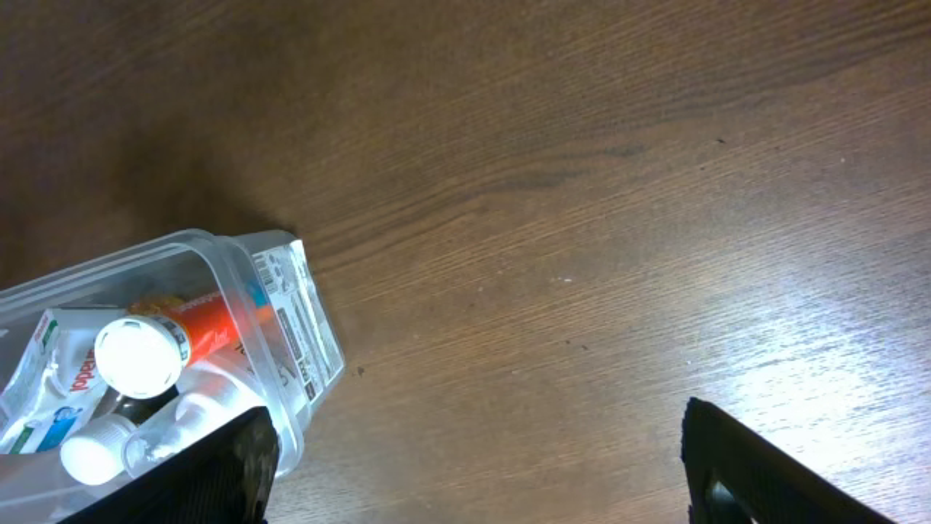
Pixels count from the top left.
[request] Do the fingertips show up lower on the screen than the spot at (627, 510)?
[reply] No.
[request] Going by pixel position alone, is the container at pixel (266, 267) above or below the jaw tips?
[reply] Above.
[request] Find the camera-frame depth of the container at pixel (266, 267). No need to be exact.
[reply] 26cm.
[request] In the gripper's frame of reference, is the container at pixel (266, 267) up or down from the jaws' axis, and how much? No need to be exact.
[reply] 4cm down.
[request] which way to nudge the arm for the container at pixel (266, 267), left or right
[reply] Left.
